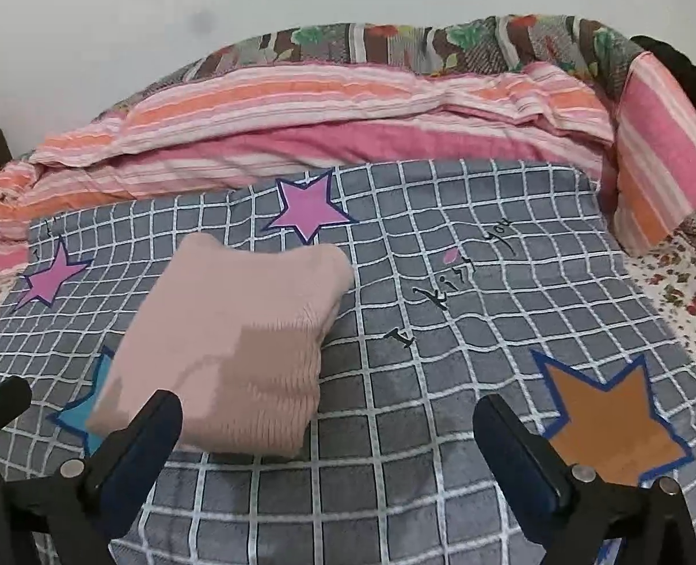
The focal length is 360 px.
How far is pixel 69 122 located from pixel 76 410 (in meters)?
0.88

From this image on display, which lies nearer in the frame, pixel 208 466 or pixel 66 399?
pixel 208 466

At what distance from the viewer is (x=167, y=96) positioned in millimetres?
496

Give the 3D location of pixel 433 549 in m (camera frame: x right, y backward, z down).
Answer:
(0.056, -0.171, 0.166)

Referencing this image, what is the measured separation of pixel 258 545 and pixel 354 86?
557 mm

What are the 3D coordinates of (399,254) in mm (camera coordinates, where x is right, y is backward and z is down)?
(60, -411, -33)

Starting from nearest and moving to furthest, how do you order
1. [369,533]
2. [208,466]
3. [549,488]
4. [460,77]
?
[549,488] → [369,533] → [208,466] → [460,77]

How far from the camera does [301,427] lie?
7.98 inches

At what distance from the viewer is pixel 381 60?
0.52 meters

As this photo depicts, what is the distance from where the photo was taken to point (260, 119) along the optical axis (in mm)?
460

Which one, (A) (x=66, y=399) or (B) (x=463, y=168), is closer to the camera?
(A) (x=66, y=399)

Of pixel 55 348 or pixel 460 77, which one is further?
pixel 460 77

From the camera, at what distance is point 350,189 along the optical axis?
470 millimetres

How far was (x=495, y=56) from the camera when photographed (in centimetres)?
48.7

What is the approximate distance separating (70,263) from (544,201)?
772mm

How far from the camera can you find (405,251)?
0.41 metres

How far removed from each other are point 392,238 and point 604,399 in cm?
30.0

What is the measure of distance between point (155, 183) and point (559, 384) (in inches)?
23.75

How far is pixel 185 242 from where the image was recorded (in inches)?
16.56

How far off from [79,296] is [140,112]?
1.081 ft

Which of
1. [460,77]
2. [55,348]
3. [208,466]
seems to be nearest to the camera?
[208,466]

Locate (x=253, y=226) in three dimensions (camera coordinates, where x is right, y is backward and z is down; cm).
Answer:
(-12.9, -47.3, -7.7)

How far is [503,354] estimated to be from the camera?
28.0cm
